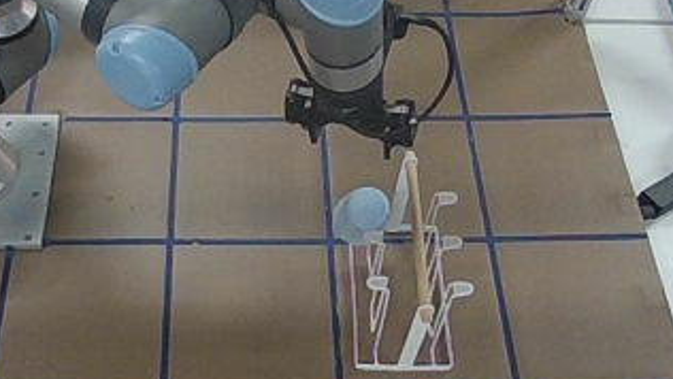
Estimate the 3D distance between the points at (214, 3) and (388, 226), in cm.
44.0
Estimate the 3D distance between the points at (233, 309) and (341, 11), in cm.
54.4
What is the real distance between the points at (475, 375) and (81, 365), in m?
0.54
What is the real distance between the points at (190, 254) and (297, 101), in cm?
36.5
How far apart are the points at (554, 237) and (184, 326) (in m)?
0.57
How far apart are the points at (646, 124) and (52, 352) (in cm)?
108.8
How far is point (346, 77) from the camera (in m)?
0.76
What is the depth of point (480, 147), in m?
1.26
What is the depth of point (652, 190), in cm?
128.9
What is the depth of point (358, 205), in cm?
102.7
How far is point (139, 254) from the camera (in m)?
1.17
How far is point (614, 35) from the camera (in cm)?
150.0
